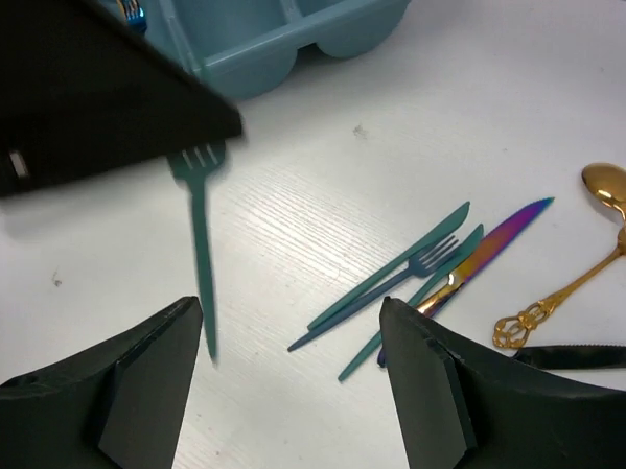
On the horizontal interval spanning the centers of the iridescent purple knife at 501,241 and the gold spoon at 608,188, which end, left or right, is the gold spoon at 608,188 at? right
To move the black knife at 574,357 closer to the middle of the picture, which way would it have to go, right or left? left
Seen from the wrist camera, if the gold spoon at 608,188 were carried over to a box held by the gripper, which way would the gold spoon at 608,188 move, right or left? left
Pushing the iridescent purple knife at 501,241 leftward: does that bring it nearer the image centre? yes
